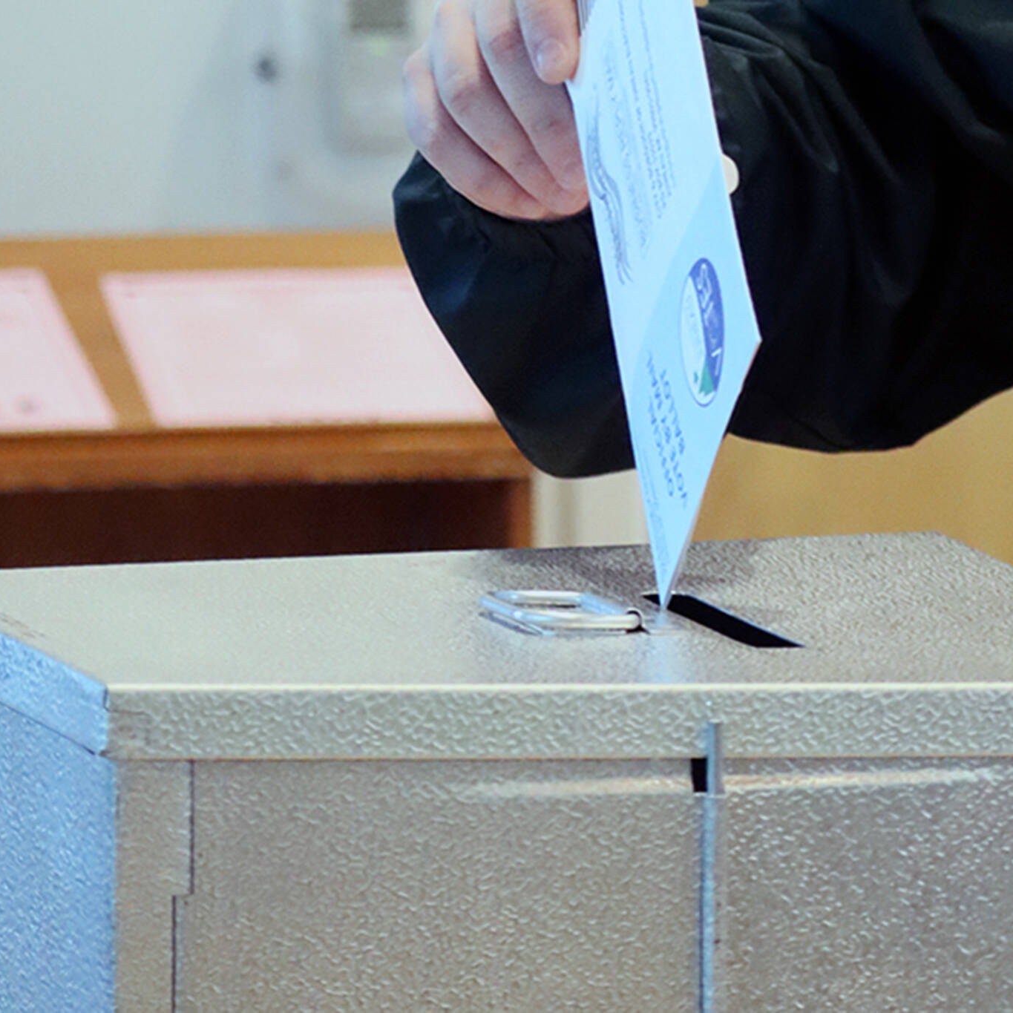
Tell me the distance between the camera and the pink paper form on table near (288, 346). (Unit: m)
about 1.7 m
